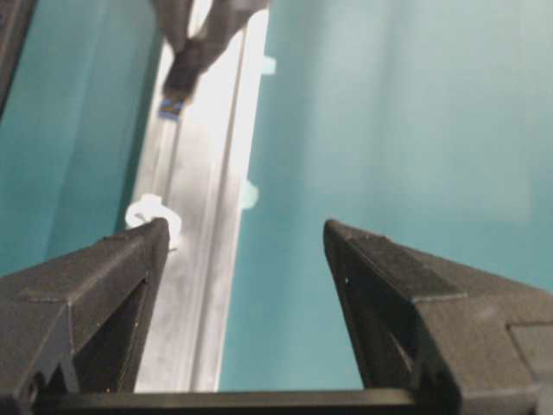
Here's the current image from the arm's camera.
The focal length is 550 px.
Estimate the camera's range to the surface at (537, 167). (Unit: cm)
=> 37.6 cm
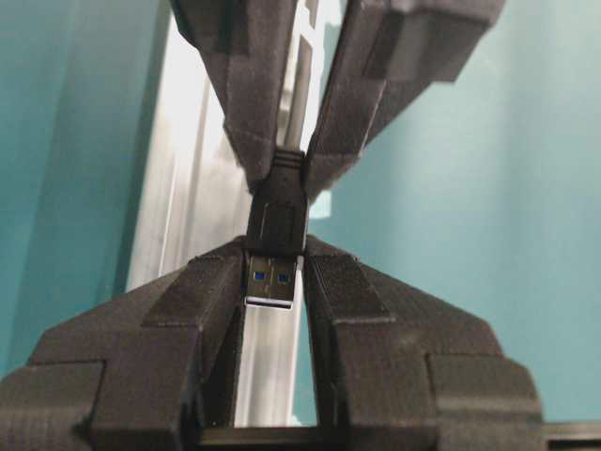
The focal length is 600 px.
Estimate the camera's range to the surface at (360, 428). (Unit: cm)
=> 6.8 cm
